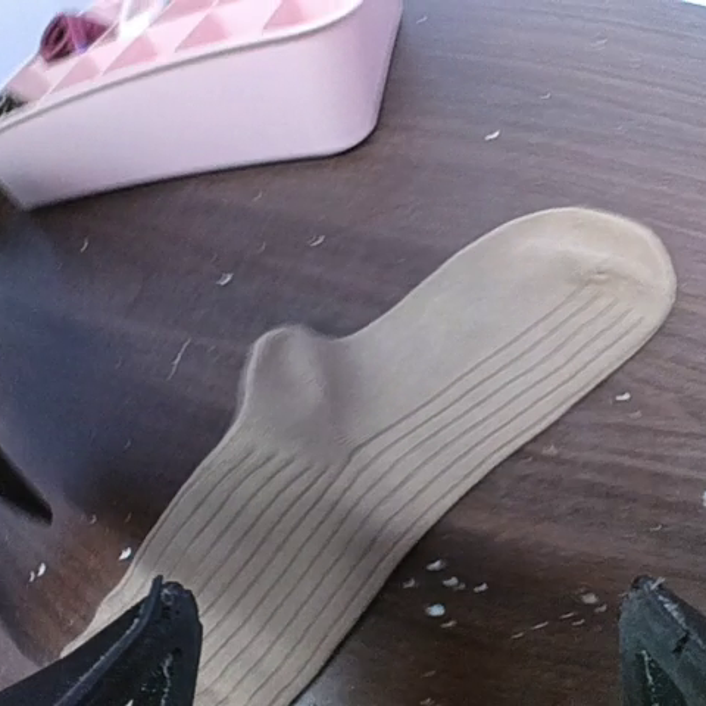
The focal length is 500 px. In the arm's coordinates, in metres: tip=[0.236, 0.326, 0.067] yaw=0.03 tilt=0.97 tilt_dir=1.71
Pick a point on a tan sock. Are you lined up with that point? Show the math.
Tan sock: pixel (361, 434)
Going straight down, the gripper lands at: (438, 618)
Error right in the picture ≈ -0.025 m
Error up in the picture ≈ 0.066 m
Picture right, in the arm's axes = (cos(yaw), sin(yaw)) = (cos(0.03), sin(0.03)) = (1.000, 0.030)
Picture up, in the arm's axes = (-sin(yaw), cos(yaw)) = (-0.030, 1.000)
Move = error right · picture right + error up · picture up = -0.025 · (1.000, 0.030) + 0.066 · (-0.030, 1.000) = (-0.027, 0.065) m
Goal = tip + move = (0.236, 0.326) + (-0.027, 0.065) = (0.209, 0.391) m
Distance to move = √((-0.027)² + 0.065²) = 0.070 m
Lined up (within 0.02 m)? 0.070 ≥ 0.02, so no
